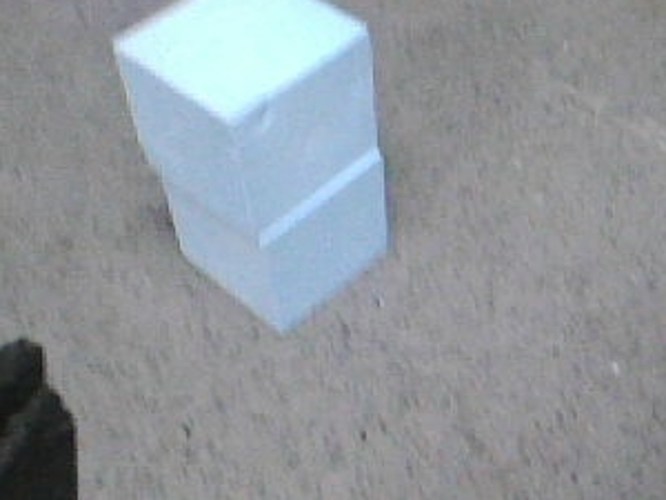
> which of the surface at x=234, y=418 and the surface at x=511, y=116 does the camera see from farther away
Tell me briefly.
The surface at x=511, y=116 lies farther out.
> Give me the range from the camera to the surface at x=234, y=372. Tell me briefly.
Maybe 41.2 centimetres.
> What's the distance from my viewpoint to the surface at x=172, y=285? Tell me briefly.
44.0 centimetres from the camera.
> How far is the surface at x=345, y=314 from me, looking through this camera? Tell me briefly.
Its depth is about 42.5 centimetres.
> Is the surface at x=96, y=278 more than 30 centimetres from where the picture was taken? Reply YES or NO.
YES
